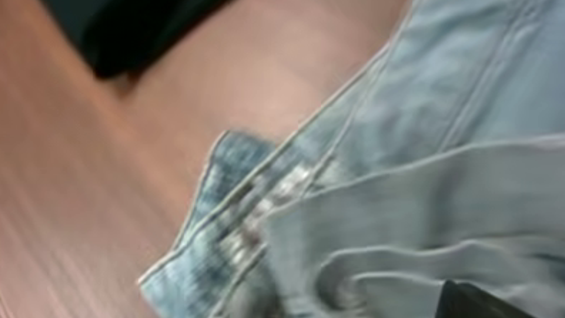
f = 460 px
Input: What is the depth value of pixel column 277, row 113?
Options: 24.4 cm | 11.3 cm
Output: 24.4 cm
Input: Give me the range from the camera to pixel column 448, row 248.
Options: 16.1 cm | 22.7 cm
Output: 16.1 cm
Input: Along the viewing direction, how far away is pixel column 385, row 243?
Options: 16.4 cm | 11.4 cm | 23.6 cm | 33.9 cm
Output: 16.4 cm
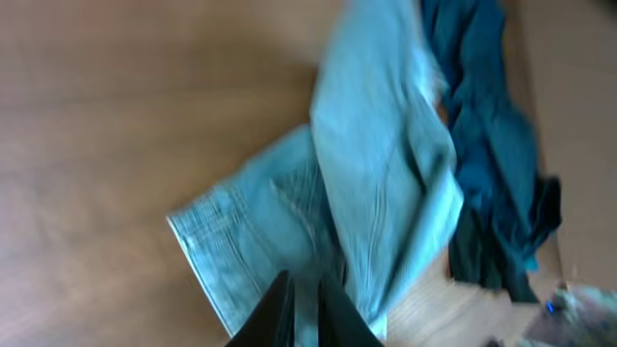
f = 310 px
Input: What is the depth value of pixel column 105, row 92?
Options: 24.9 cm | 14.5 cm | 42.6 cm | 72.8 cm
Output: 24.9 cm
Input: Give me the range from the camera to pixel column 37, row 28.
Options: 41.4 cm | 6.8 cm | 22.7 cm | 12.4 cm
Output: 22.7 cm
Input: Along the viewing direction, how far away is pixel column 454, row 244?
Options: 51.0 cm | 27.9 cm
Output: 51.0 cm
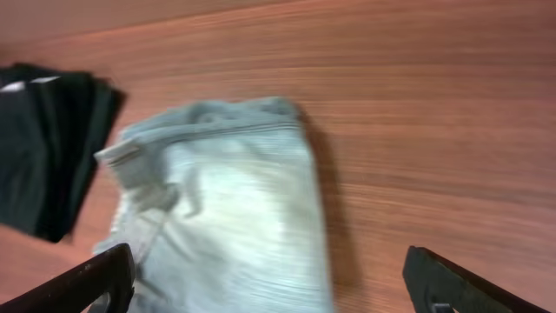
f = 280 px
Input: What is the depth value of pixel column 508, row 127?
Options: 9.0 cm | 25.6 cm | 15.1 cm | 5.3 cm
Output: 25.6 cm
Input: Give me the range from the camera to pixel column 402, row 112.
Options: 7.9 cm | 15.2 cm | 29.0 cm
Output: 29.0 cm
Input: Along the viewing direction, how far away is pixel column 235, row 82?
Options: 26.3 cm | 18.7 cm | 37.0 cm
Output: 37.0 cm
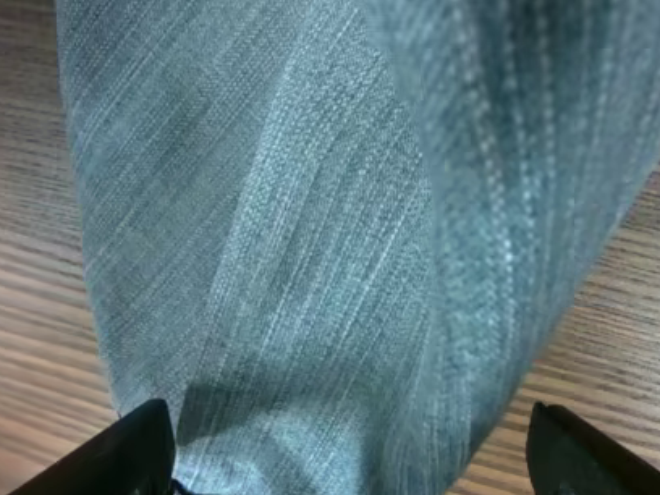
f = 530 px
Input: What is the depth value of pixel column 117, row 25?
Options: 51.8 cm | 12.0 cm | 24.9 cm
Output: 12.0 cm
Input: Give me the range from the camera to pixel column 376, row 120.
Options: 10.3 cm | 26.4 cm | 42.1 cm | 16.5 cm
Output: 10.3 cm
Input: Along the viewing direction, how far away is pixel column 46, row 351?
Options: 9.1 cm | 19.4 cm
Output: 19.4 cm
